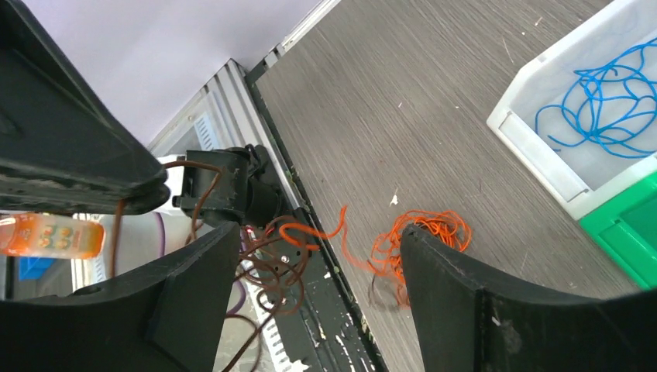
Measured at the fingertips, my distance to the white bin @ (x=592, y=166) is 290 millimeters.
